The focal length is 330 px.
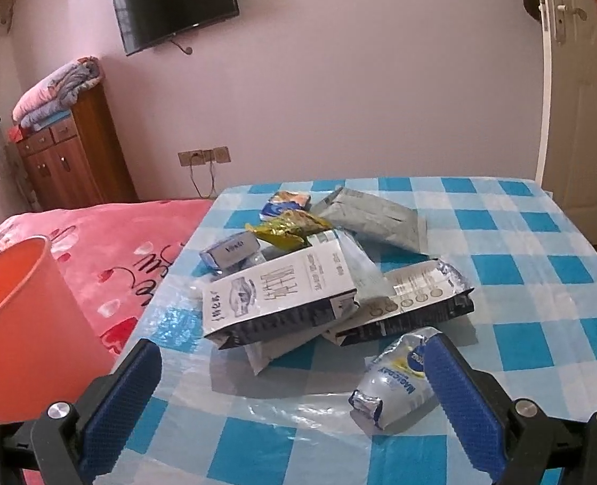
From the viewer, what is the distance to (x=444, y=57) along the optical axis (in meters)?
1.16

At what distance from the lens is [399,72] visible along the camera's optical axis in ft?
4.14

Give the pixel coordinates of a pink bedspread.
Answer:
(126,252)

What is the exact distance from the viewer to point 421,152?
1444mm

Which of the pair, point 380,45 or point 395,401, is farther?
point 380,45

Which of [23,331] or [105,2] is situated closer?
[23,331]

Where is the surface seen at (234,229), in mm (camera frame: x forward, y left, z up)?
(475, 94, 19)

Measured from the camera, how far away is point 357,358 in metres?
0.27

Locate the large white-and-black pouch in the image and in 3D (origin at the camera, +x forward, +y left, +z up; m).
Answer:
(286, 300), at (0.252, 0.009, -0.045)

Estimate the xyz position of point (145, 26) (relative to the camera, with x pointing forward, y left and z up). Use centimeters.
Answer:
(129.1, 78.7, 112.8)

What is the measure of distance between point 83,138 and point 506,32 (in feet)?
7.53

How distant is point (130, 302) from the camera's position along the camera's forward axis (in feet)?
1.81

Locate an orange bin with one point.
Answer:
[3,322]

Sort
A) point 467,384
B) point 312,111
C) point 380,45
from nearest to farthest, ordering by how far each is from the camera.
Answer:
point 467,384
point 380,45
point 312,111

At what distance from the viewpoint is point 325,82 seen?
4.516ft

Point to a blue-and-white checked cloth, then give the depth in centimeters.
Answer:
(537, 327), 25.4 centimeters

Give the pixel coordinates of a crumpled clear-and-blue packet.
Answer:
(395, 388)

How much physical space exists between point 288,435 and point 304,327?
3.41 inches

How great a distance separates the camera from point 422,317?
0.900 feet

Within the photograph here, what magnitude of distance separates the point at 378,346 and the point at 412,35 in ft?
4.52

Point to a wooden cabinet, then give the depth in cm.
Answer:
[75,156], 164.3 cm

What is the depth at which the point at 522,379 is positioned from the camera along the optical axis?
0.21m

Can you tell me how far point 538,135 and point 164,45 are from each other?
77.18 inches
